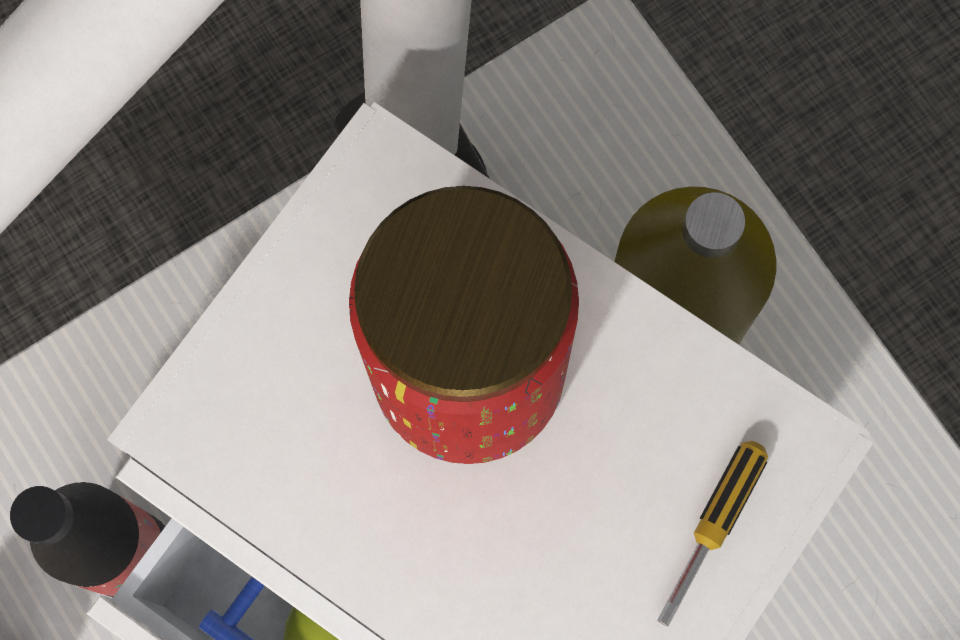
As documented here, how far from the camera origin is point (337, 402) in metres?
0.763

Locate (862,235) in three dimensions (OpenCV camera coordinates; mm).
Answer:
(424, -94, 1832)

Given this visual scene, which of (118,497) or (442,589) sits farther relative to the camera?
(118,497)

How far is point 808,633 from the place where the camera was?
109.3cm

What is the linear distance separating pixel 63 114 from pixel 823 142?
1313 millimetres

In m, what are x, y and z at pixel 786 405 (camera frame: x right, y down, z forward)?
(0.141, 0.039, 0.761)

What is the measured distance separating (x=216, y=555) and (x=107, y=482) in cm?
17.2

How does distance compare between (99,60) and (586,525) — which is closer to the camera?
(99,60)

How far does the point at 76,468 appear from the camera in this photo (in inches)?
44.17

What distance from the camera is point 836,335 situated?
1140mm

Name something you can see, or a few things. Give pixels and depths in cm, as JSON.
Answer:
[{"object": "bottle", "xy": [84, 533], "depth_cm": 92.6}]

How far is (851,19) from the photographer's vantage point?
6.208 ft

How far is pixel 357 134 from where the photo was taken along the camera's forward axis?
0.793 metres

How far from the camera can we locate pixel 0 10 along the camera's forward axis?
6.242ft

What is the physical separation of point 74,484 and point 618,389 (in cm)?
37.5

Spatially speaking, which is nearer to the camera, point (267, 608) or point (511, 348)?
point (511, 348)

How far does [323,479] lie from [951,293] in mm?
1218

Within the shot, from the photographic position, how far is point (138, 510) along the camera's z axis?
3.368 ft
